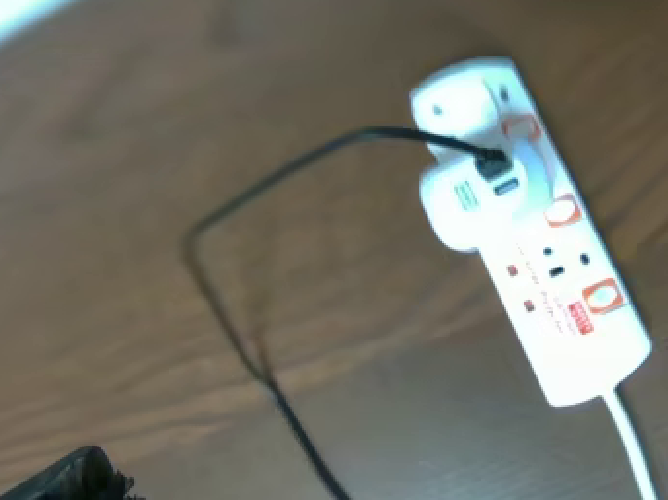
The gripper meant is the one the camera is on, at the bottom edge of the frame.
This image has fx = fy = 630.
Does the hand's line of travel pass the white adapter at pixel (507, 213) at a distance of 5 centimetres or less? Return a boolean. false
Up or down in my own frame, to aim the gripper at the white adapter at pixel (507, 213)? It's down in the gripper's frame.
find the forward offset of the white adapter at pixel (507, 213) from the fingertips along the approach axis Still 24.5 centimetres.
